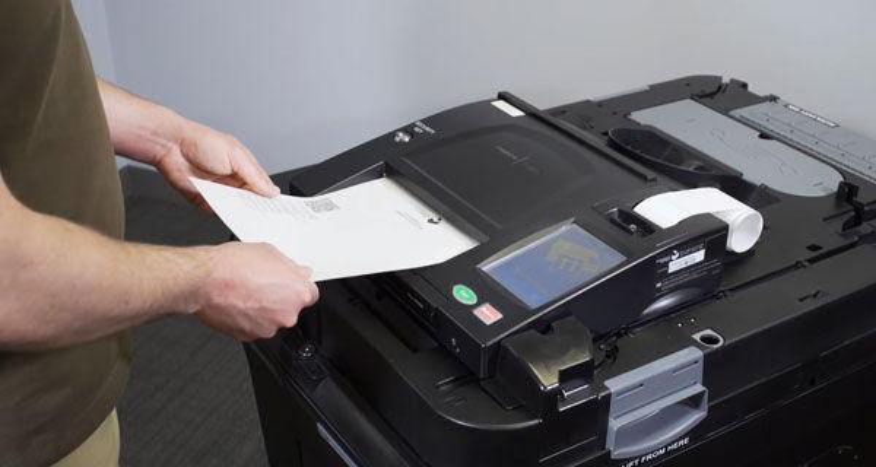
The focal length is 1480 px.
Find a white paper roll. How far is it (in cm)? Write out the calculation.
Pixel: (702, 205)
Endpoints: (638, 203), (762, 226)
Apparent span = sqrt((762 - 638)**2 + (226 - 203)**2) = 126 px
True span ~ 11.5 cm
Depth = focal length * true span / apparent span = 1480 * 11.5 / 126 = 135.1 cm
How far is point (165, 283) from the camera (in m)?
1.236
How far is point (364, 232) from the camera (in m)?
1.353
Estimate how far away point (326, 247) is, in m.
1.332
